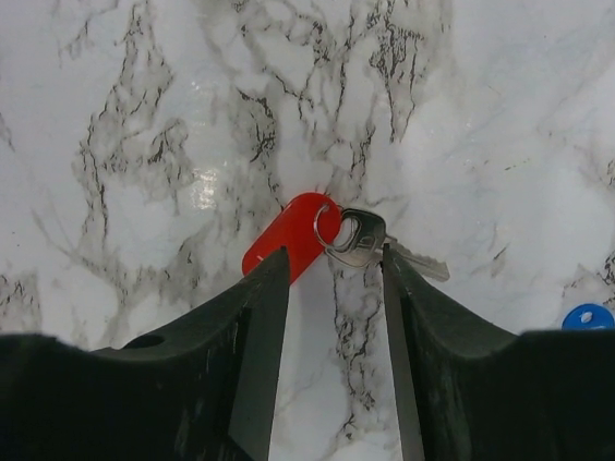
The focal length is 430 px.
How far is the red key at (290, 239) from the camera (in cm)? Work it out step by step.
Real size ≈ 2.2 cm
Endpoints: (272, 223), (313, 260)
Size in pixels = √((313 - 272)² + (260 - 223)²) = 55 px
Depth = focal length × real size / size in pixels = 430 × 2.2 / 55 = 17.2 cm
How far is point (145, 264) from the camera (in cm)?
17.2
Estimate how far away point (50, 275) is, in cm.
17.1
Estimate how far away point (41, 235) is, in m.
0.17
